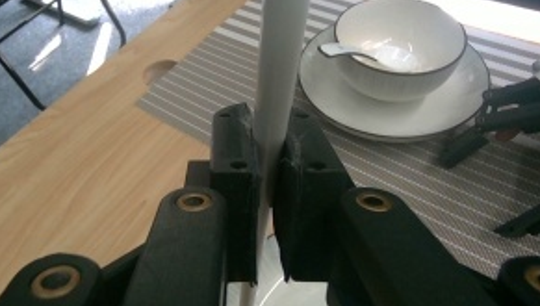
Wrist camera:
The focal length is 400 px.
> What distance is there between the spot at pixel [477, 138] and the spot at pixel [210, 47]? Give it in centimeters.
30.7cm
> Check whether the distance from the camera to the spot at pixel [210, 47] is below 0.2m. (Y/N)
N
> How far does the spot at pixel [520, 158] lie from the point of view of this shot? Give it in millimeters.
381mm
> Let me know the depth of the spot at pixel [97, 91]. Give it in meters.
0.460m
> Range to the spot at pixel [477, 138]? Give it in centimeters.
35.7cm
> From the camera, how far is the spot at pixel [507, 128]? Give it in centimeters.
34.8cm
